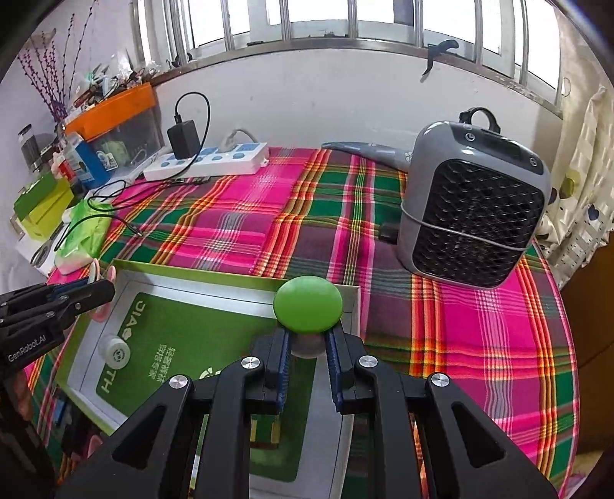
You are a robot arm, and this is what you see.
1. How much distance separates the camera from the little white round roll @ (113, 351)?
(1) 9.2 inches (2) 2.9 inches (3) 5.2 inches
(3) 5.2 inches
2. Quick check: how far is the little white round roll @ (113, 351) from the grey fan heater @ (473, 207)?
(1) 5.1 inches (2) 11.3 inches
(2) 11.3 inches
3. If I drew a straight line from the surface at (320, 368) to the surface at (272, 438), how long would it be?
(1) 0.5 inches (2) 1.1 inches (3) 2.3 inches
(3) 2.3 inches
4. Which is the more faraway one, the grey fan heater @ (473, 207) or the surface at (461, 304)?
(1) the grey fan heater @ (473, 207) (2) the surface at (461, 304)
(2) the surface at (461, 304)
5. From the camera's point of view, is the surface at (325, 327) more than 2 inches away?
(1) No (2) Yes
(2) Yes
6. Estimate depth: the surface at (272, 438).
(1) 2.9 inches (2) 1.3 inches (3) 4.3 inches (4) 1.9 inches
(3) 4.3 inches
7. what depth is the surface at (499, 292) at
(1) 10.1 inches (2) 6.8 inches
(2) 6.8 inches
8. What's the 3D distance the surface at (470, 394) to the surface at (461, 304)?
(1) 3.2 inches (2) 5.1 inches
(1) 3.2 inches
